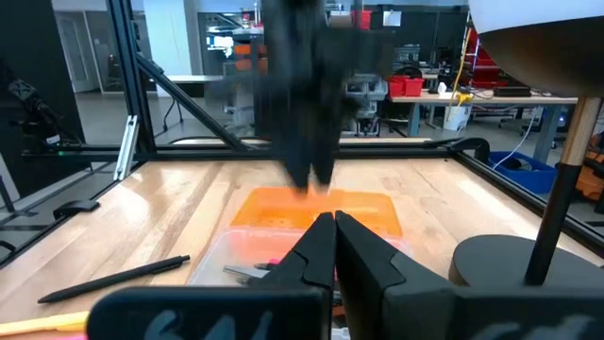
The spot at pixel (x=515, y=246) is at a depth of 348 millimetres.
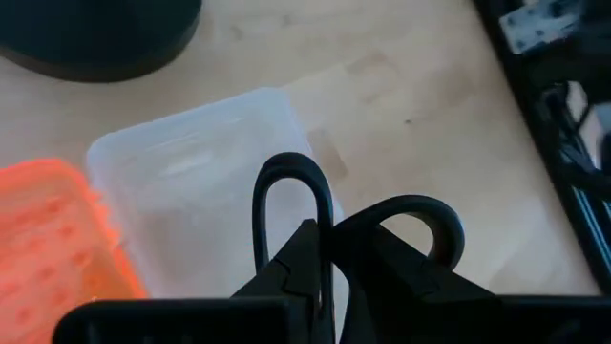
The spot at pixel (x=323, y=144) is at a depth of 286 millimetres.
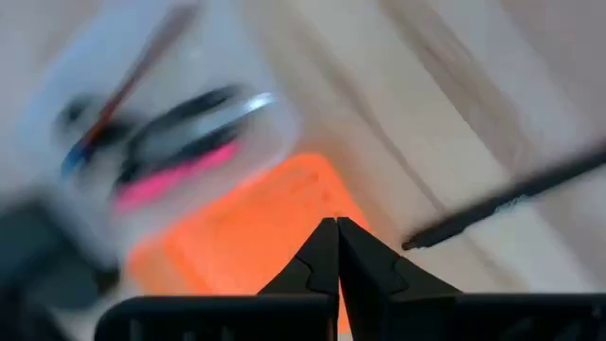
The spot at pixel (x=295, y=263) is at a depth of 71 millimetres.
